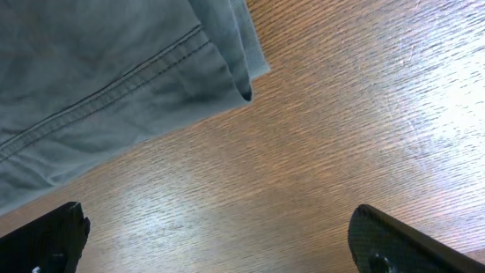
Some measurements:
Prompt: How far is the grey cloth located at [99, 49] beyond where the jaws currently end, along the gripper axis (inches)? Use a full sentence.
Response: The gripper's remaining advance to be level with the grey cloth located at [99, 49] is 3.3 in.

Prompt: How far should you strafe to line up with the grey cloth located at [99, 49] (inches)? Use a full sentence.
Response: The sideways correction needed to align the end effector with the grey cloth located at [99, 49] is 2.6 in left.

